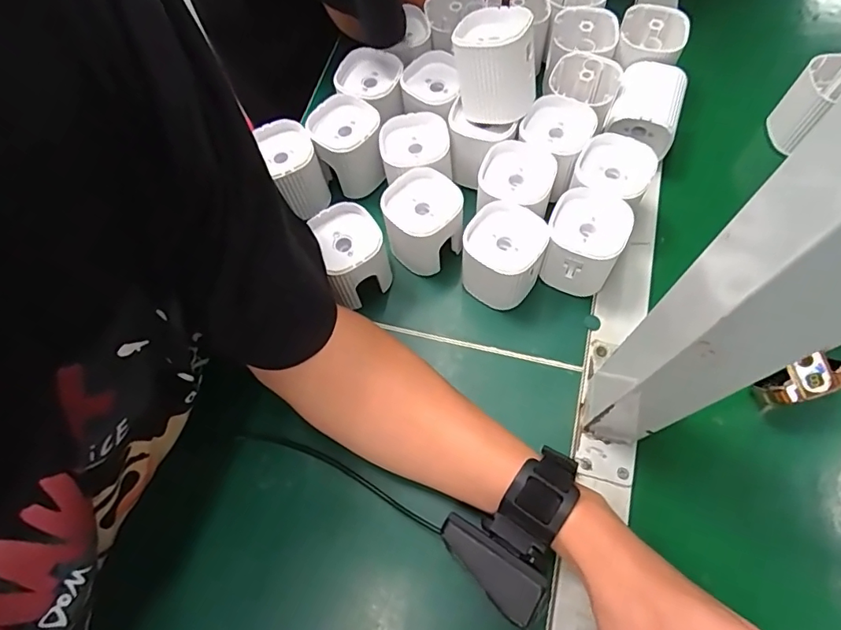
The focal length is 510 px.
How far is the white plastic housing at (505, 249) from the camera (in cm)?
38.5
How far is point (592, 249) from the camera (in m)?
0.354
